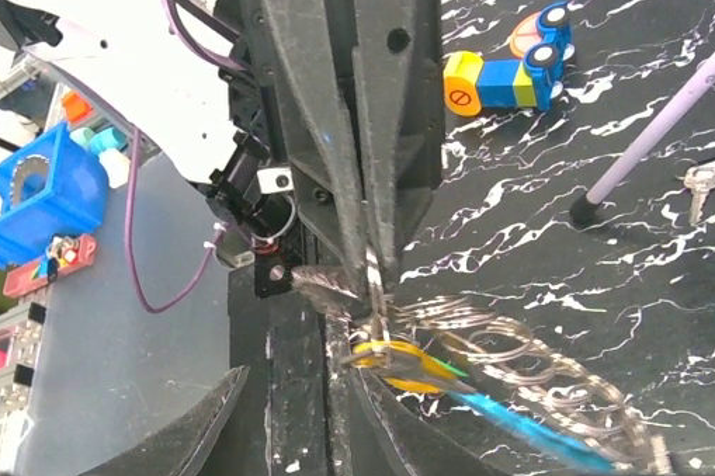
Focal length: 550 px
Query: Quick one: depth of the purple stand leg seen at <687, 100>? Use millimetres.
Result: around 367 mm
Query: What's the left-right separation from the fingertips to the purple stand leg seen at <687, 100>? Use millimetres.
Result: right 259 mm
